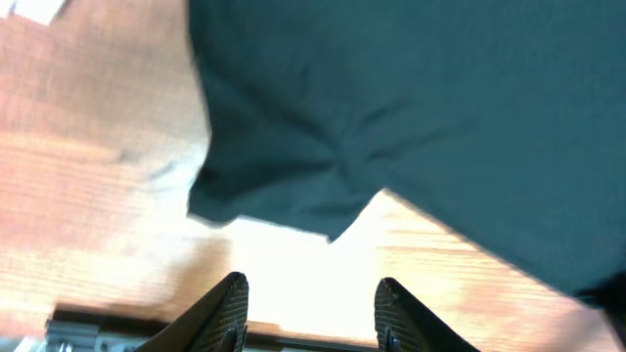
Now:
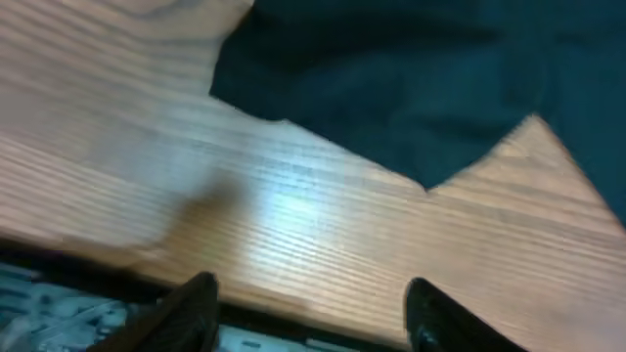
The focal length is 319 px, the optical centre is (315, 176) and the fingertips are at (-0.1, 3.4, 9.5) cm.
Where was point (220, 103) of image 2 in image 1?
[195, 218]
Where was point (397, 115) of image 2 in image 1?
[294, 207]
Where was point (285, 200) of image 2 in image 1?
[247, 260]
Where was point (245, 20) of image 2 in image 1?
[200, 176]
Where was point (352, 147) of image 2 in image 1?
[280, 222]
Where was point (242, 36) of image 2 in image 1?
[200, 183]
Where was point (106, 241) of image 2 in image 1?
[136, 303]
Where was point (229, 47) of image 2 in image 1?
[194, 189]
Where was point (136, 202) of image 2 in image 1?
[152, 277]
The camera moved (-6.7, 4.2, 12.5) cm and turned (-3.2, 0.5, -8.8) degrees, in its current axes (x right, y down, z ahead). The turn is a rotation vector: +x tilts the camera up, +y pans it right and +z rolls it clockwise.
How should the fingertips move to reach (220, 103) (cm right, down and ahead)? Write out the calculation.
Match in image 1: (195, 218)
Lens distortion: small
Without the rotation = (195, 218) rotated by (3.2, -0.5, 8.8) degrees = (189, 181)
Shift in y = 181 - 103 = 78 px
Pixels from centre = 181 - 176 = 5 px
Depth = (focal length * move down - pixels from centre * move ahead) / shift = (319 * 4.2 - 5 * 12.5) / 78 = (1339.8 - 62.5) / 78 = 1277.3 / 78 = 16.4 cm
Right of the camera = (x - centre x) * depth / focal length = (220 - 315) * 16.4 / 319 = -4.9 cm
Down from the camera = (y - centre y) * depth / focal length = (103 - 176) * 16.4 / 319 = -3.8 cm
Offset = (right, down, depth) - fingertips = (-4.9, -3.8, 16.4) - (-0.1, 3.4, 9.5) = (-4.8, -7.2, 6.9) cm
If I closed now, would that point be between the fingertips? no
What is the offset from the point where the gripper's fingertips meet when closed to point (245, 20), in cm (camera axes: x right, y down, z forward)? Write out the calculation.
Match in image 1: (200, 176)
Lens distortion: small
Without the rotation = (200, 176) rotated by (3.2, -0.5, 8.8) degrees = (199, 140)
Shift in y = 140 - 20 = 120 px
Pixels from centre = 140 - 176 = -36 px
Depth = (focal length * move down - pixels from centre * move ahead) / shift = (319 * 4.2 - (-36) * 12.5) / 120 = (1339.8 - (-450)) / 120 = 1789.8 / 120 = 14.9 cm
Right of the camera = (x - centre x) * depth / focal length = (245 - 315) * 14.9 / 319 = -3.3 cm
Down from the camera = (y - centre y) * depth / focal length = (20 - 176) * 14.9 / 319 = -7.3 cm
Offset = (right, down, depth) - fingertips = (-3.3, -7.3, 14.9) - (-0.1, 3.4, 9.5) = (-3.2, -10.7, 5.4) cm
If I closed now, would that point be between the fingertips? no
